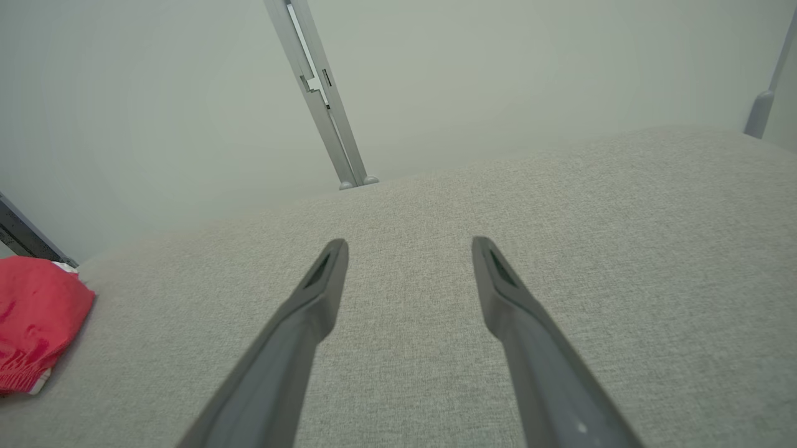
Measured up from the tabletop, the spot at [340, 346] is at 0.0cm.
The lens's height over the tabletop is 18.9cm.
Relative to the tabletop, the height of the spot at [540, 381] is 12.0cm.
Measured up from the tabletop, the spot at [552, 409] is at 12.1cm.
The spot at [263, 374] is 13.7cm above the tabletop.
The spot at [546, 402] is 12.0cm above the tabletop.
